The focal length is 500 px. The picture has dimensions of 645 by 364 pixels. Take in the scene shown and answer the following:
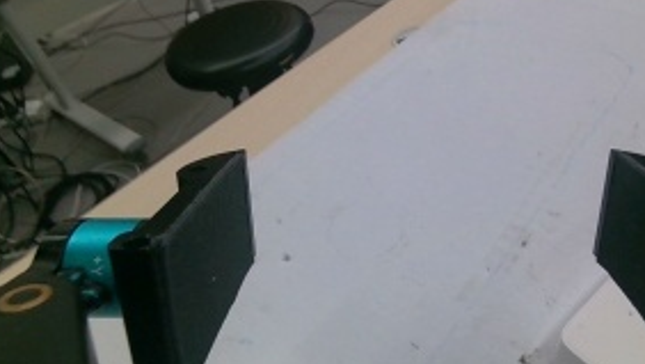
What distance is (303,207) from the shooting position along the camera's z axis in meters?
0.354

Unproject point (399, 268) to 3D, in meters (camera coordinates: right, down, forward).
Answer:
(0.047, 0.053, 0.301)

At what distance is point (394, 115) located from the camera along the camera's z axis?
1.329ft

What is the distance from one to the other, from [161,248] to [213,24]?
1108mm

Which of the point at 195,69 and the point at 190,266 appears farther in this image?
the point at 195,69

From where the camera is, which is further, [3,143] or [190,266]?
[3,143]

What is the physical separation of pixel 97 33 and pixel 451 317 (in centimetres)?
230.0

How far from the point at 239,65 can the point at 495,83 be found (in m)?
0.660

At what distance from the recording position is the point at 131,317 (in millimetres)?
74

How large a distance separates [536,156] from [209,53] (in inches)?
31.76

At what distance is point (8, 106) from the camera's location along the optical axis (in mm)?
1847

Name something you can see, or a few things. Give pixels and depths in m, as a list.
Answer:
- white power strip (627, 353): 0.209 m

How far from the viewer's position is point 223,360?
284mm

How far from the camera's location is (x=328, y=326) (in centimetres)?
28.5

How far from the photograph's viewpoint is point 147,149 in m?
1.611

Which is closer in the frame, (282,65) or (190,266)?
(190,266)

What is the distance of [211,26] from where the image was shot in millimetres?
1098

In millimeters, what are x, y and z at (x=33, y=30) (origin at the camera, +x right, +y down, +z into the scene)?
(-860, -454, 1590)
